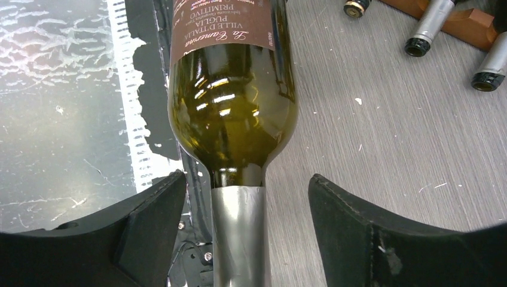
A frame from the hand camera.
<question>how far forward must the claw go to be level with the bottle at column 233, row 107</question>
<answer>0.6 centimeters more.</answer>
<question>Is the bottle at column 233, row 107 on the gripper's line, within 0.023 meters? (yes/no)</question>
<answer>no</answer>
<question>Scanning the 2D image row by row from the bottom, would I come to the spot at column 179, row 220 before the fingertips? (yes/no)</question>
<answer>Yes.</answer>
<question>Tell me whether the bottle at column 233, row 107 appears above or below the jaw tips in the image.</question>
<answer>In the image, the bottle at column 233, row 107 is above the jaw tips.</answer>
